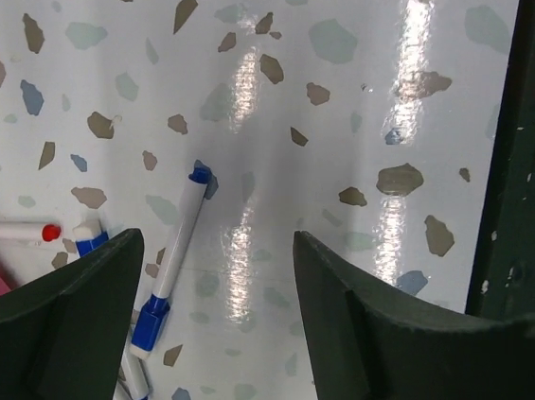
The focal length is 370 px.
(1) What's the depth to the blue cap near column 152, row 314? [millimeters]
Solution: around 193 mm
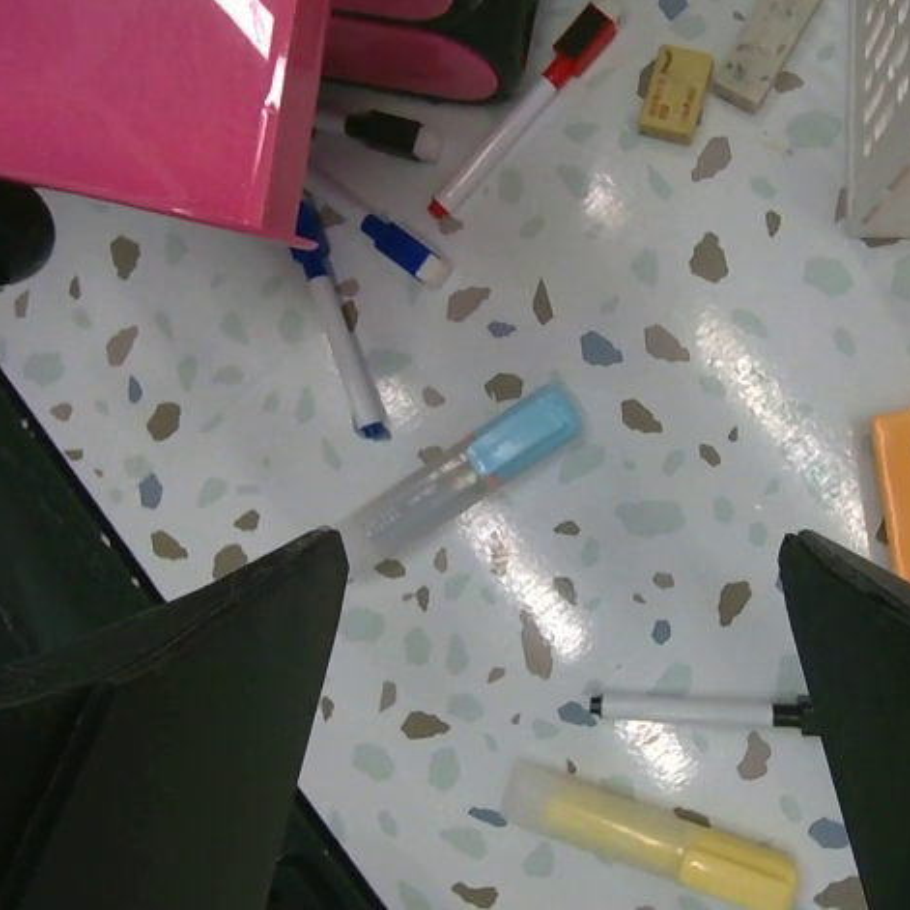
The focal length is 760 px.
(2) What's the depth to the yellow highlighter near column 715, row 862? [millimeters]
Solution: around 289 mm
